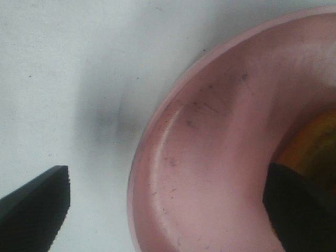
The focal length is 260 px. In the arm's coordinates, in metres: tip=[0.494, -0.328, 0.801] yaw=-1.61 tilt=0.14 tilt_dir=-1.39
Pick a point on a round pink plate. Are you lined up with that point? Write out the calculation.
Round pink plate: at (210, 158)
Going straight down, the gripper lands at: (160, 155)
Gap right in the image ≈ 0.028 m
Gap up in the image ≈ -0.004 m
Image right, in the arm's axes = (cos(yaw), sin(yaw)) = (cos(-1.61), sin(-1.61)) = (-0.039, -0.999)
Image up, in the arm's axes = (-sin(yaw), cos(yaw)) = (0.999, -0.039)
Move = gap right × image right + gap up × image up = 0.028 × (-0.039, -0.999) + (-0.004) × (0.999, -0.039) = (-0.005, -0.028) m
New position = tip + move = (0.494, -0.328) + (-0.005, -0.028) = (0.489, -0.356) m
Length of the move = √((-0.005)² + (-0.028)²) = 0.028 m
Lined up (within 0.02 m)? 0.028 ≥ 0.02, so no
